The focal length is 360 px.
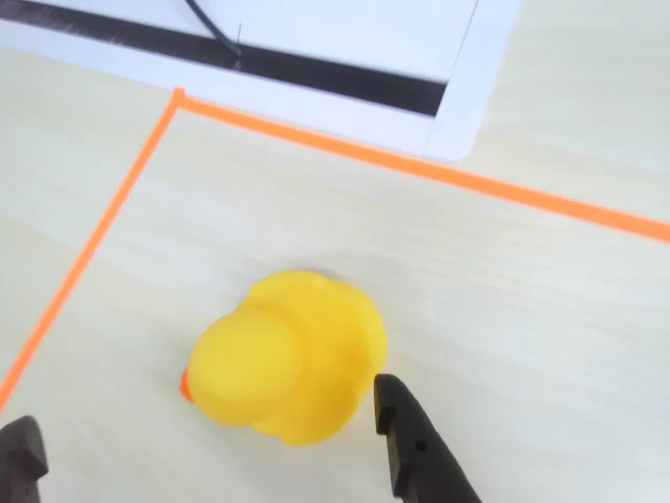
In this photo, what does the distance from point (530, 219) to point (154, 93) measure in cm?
25.9

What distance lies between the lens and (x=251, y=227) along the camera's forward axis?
21.4 centimetres

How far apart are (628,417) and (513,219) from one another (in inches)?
3.64

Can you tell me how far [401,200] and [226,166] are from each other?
4.49 inches

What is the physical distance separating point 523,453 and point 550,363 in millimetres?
38

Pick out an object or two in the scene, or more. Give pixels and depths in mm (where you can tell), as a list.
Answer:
- white sheet [439,63]: 211 mm
- yellow duck [298,356]

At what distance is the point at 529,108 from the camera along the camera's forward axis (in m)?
0.188

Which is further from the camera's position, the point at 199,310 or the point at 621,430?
the point at 199,310

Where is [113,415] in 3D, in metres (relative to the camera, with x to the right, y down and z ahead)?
(-0.102, 0.074, 0.193)

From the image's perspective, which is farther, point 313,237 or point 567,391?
point 313,237

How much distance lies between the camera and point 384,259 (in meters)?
0.187

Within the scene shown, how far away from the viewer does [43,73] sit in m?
0.309

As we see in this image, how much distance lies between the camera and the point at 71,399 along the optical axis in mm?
203

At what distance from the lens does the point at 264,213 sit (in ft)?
0.708

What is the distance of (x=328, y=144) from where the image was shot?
0.713 feet

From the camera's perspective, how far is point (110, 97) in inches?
10.96

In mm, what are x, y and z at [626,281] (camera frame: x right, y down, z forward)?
(135, 3, 152)

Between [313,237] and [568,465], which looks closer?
[568,465]
